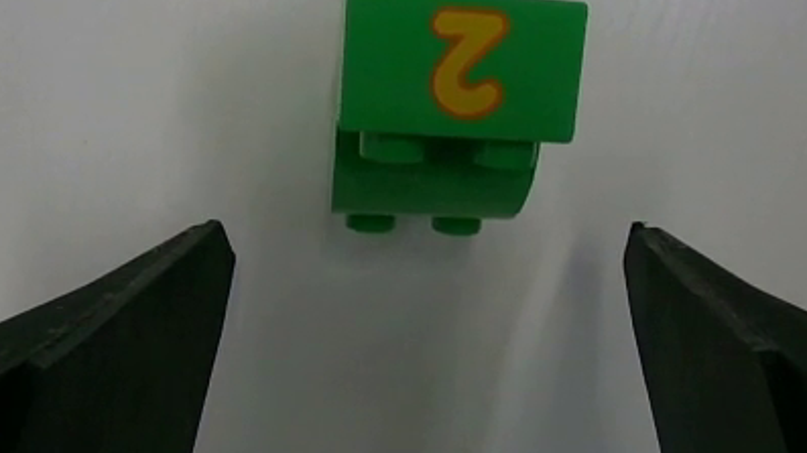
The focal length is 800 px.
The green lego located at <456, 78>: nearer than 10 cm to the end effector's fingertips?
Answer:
Yep.
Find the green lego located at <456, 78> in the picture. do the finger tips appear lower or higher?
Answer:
Lower.
